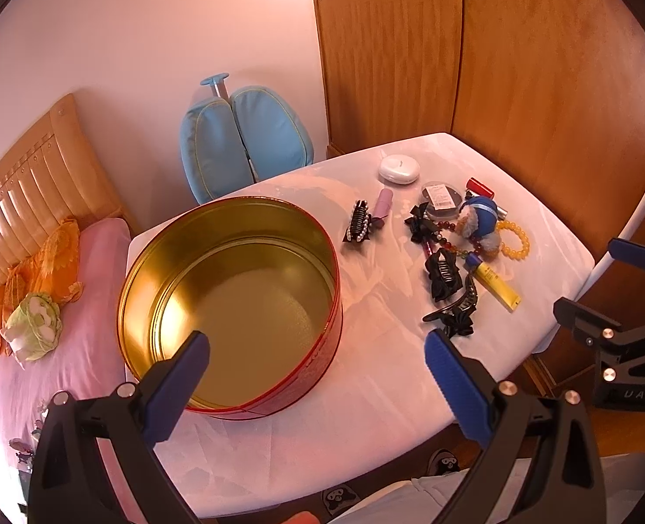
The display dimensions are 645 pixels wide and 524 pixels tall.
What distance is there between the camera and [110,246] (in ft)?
2.54

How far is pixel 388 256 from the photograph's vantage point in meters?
0.36

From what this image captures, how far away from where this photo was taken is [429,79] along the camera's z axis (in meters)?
0.55

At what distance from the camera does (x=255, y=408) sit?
0.20m

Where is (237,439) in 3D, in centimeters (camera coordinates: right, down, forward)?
(-8.9, 19.0, 23.0)

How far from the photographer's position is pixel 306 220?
12.27 inches

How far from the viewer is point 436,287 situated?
0.31 metres

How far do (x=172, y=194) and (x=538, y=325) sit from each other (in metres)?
1.41

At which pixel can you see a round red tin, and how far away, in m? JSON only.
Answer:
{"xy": [231, 304], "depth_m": 0.340}

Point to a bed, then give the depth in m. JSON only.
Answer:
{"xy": [89, 322], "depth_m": 0.571}

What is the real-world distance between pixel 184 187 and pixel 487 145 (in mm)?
1244

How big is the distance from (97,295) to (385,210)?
34.41 inches

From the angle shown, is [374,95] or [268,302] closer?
[268,302]

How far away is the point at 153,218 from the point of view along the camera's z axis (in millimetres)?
1162

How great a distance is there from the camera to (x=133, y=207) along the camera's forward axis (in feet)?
3.49

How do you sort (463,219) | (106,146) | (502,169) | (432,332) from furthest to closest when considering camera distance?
(106,146) > (502,169) > (463,219) > (432,332)

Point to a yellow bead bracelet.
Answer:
[515,238]

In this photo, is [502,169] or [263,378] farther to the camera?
[502,169]

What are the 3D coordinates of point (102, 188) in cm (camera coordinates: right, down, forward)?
(-92.1, -30.5, 80.8)

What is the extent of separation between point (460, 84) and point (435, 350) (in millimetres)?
691
